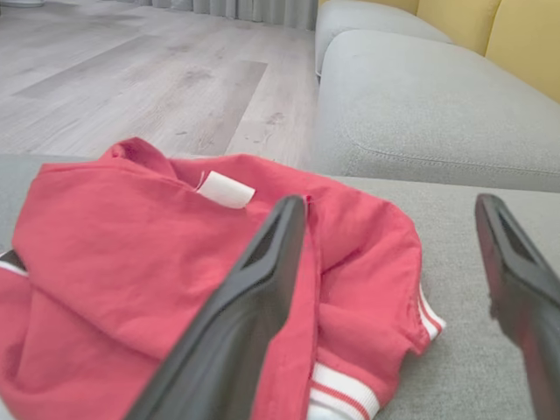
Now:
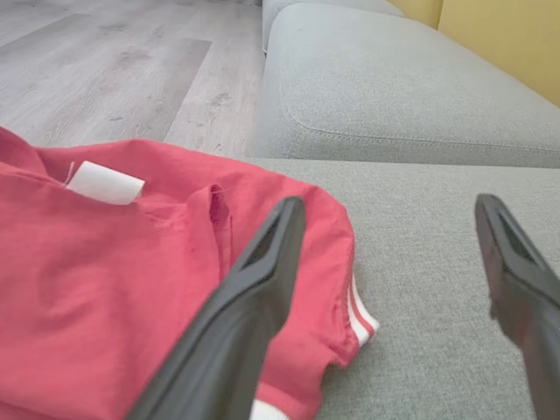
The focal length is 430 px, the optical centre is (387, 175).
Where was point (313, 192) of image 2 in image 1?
[386, 207]
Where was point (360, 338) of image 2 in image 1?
[431, 333]
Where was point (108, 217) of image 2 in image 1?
[225, 218]
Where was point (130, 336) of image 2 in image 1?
hidden
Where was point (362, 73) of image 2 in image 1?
[415, 98]
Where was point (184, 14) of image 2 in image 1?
[242, 37]
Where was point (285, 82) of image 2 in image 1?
[343, 105]
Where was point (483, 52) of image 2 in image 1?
[531, 79]
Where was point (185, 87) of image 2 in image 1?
[242, 106]
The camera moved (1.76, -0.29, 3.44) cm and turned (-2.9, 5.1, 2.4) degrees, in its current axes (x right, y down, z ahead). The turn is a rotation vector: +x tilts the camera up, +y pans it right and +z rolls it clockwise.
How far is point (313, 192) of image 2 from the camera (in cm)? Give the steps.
Match in image 1: (386, 207)
Lens distortion: small
Corrected for the turn = (386, 207) rotated by (2.9, -5.1, -2.4) degrees = (349, 186)
Parallax in x = 349 - 313 = 36 px
Pixels from centre = 349 - 387 = -38 px
Depth = (focal length · move right - pixels from centre · move ahead) / parallax = (430 · 1.76 - (-38) · 3.44) / 36 = (756.8 - (-130.72)) / 36 = 887.52 / 36 = 24.7 cm
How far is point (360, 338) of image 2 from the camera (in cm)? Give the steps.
Match in image 1: (431, 333)
Lens distortion: small
Corrected for the turn = (431, 333) rotated by (2.9, -5.1, -2.4) degrees = (398, 307)
Parallax in x = 398 - 360 = 38 px
Pixels from centre = 398 - 387 = 11 px
Depth = (focal length · move right - pixels from centre · move ahead) / parallax = (430 · 1.76 - 11 · 3.44) / 38 = (756.8 - 37.84) / 38 = 718.96 / 38 = 18.9 cm
